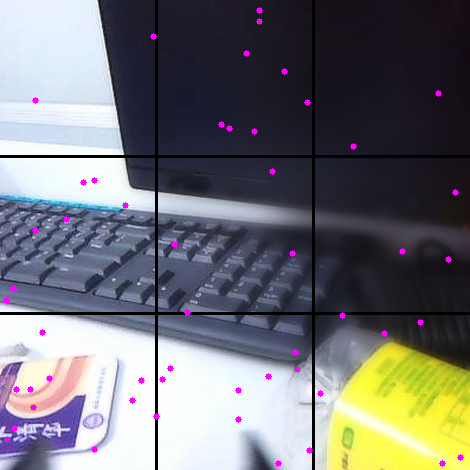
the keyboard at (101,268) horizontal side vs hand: Left.
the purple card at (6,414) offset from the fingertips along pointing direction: 13.0 cm.
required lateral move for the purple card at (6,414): Left.
